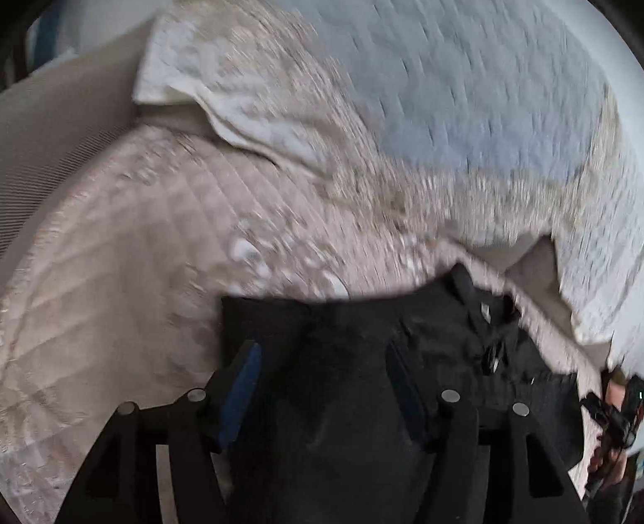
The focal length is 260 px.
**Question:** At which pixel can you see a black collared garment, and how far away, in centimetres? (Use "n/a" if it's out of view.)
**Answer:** (x=367, y=337), 18.4 cm

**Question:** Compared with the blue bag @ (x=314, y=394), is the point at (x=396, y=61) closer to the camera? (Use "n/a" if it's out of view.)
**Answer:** n/a

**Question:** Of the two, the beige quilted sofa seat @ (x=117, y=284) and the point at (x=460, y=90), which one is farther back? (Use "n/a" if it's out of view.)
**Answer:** the point at (x=460, y=90)

